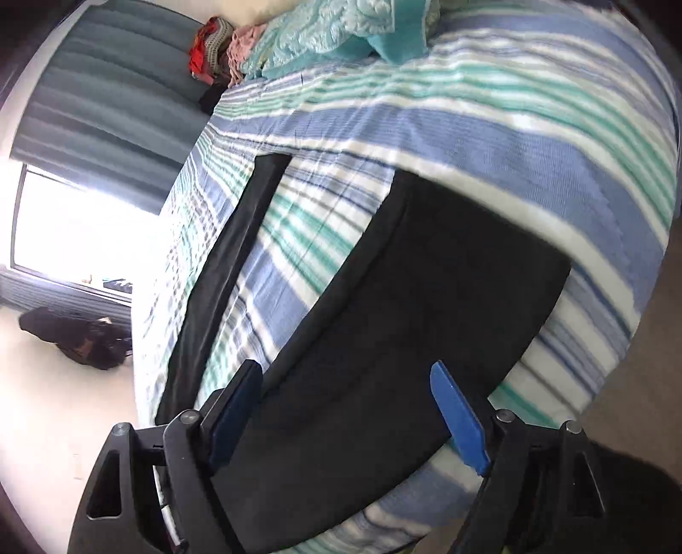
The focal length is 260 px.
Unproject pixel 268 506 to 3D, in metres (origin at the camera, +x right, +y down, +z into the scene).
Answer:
(-0.079, 0.220, 0.196)

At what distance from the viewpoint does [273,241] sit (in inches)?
11.97

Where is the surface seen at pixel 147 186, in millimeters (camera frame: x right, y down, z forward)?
(-1682, -913, 1631)

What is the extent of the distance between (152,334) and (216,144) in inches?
25.89

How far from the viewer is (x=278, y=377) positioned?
22.3 cm

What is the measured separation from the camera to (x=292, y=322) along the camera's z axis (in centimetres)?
24.8

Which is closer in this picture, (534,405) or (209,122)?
(534,405)

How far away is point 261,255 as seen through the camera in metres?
0.316

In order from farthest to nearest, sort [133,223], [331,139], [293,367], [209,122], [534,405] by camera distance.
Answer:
[133,223] → [209,122] → [331,139] → [293,367] → [534,405]

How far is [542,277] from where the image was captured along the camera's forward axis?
0.379 feet

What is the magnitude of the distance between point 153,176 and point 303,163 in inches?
85.88

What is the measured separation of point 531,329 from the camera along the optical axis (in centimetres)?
11.6

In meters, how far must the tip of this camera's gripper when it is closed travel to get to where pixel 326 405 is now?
0.081

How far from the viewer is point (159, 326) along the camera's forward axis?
24.17 inches

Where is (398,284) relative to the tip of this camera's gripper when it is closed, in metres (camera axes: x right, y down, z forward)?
(0.036, -0.043, 0.047)

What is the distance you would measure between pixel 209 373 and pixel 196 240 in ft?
1.053

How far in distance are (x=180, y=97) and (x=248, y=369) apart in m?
2.311

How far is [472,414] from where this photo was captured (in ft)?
0.234

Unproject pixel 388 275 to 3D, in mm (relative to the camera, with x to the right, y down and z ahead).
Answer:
(31, -13, 182)

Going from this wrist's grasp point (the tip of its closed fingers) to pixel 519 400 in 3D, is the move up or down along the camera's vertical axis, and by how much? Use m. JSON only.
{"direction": "down", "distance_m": 0.023}

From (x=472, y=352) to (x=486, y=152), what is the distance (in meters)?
0.139

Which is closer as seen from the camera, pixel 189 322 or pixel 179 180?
pixel 189 322

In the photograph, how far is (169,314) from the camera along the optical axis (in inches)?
21.82

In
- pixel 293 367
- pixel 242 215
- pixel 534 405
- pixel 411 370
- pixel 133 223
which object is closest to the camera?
pixel 534 405

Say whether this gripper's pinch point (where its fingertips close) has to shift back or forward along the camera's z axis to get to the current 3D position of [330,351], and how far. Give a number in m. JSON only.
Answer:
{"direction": "forward", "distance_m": 0.070}

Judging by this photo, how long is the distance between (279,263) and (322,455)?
0.201 meters

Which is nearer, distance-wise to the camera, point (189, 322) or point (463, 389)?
point (463, 389)
